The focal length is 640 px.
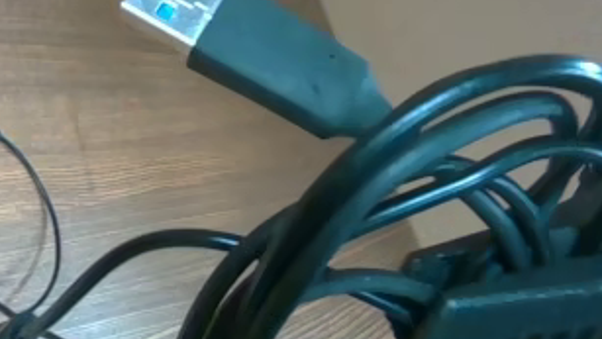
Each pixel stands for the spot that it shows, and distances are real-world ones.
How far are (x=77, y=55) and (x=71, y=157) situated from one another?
0.102 metres

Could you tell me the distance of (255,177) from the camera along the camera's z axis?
2.252 feet

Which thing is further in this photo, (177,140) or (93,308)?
(177,140)

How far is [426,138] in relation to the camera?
0.318ft

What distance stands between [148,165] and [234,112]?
0.150 m

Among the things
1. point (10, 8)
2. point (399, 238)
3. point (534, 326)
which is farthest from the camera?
point (399, 238)

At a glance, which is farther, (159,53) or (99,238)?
(159,53)

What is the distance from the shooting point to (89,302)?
0.479 meters

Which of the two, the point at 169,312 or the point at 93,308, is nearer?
the point at 93,308

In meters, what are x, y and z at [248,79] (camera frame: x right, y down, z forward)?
(-0.009, -0.014, 0.101)

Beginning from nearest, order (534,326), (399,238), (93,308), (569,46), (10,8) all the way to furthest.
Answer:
(534,326), (93,308), (10,8), (569,46), (399,238)

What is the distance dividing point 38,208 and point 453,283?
0.422 metres

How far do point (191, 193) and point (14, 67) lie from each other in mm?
200

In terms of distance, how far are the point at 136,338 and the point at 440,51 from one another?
0.544 meters

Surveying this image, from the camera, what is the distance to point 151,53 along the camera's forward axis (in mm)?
629

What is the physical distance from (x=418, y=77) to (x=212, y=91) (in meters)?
0.312

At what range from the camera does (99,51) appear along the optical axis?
576 mm

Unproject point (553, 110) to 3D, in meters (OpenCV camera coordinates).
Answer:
(0.041, -0.010, 0.111)

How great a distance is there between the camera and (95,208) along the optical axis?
0.514 metres

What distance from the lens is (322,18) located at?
35.97 inches

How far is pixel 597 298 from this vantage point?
0.120 meters

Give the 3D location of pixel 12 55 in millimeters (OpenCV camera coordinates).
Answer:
(-241, -95, 500)

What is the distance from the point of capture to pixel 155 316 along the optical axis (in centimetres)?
52.4
